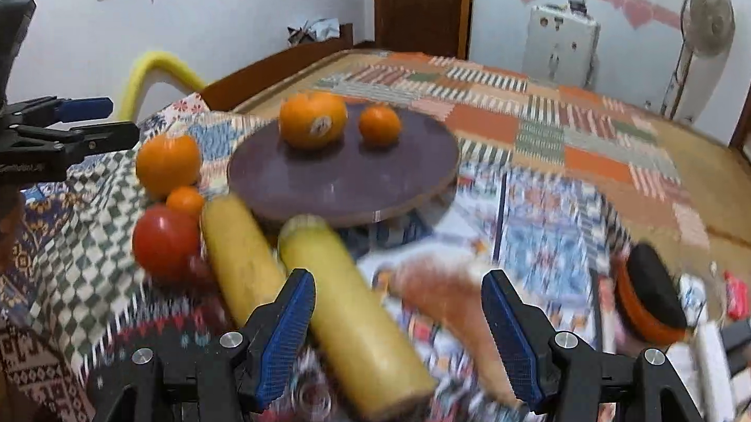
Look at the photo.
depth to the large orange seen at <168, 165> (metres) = 0.226
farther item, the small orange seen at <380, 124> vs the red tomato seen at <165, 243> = small orange
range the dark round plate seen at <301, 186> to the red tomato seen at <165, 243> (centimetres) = 11.9
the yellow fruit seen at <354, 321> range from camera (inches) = 5.2
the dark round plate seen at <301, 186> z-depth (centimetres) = 24.9
